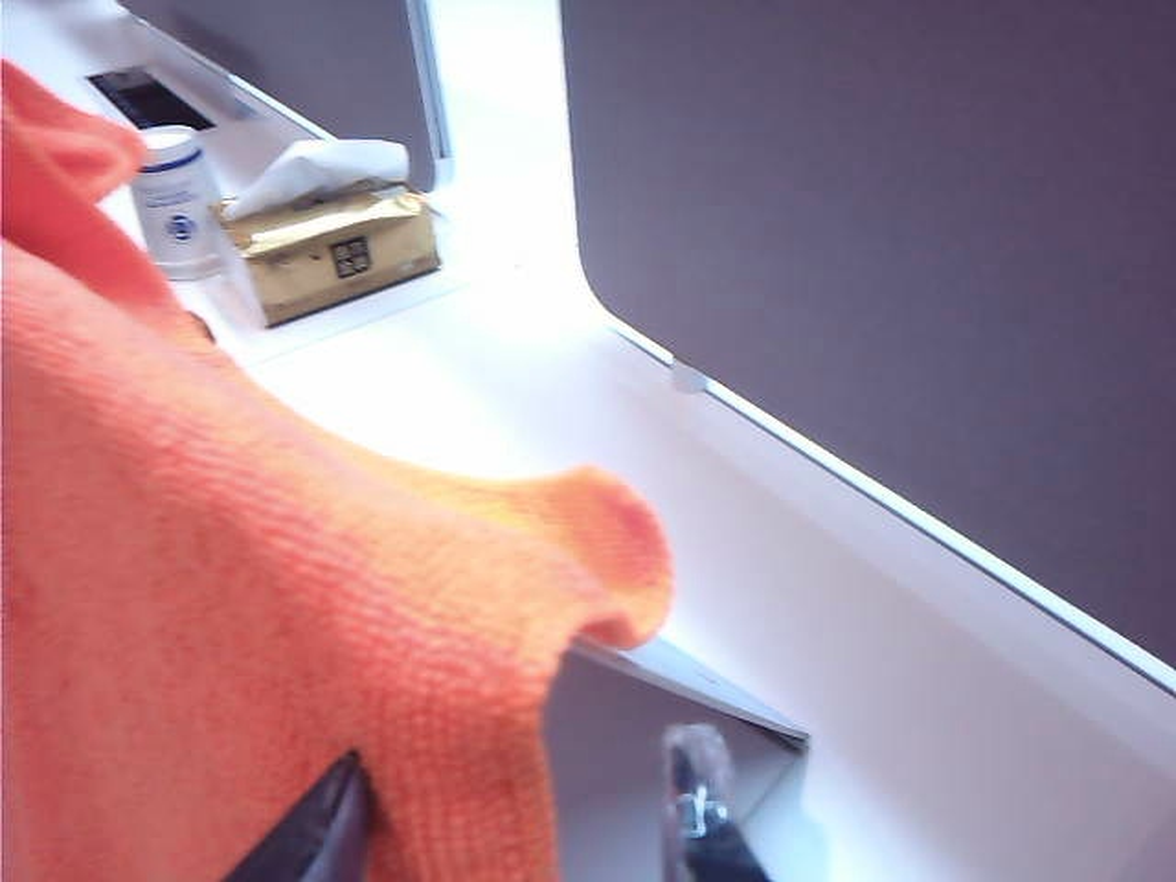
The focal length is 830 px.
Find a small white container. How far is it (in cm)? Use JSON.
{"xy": [177, 203], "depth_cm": 61.3}
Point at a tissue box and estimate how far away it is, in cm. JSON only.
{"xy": [333, 250], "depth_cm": 57.2}
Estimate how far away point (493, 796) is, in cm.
9.1
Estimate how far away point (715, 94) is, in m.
0.371
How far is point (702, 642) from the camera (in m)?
0.356
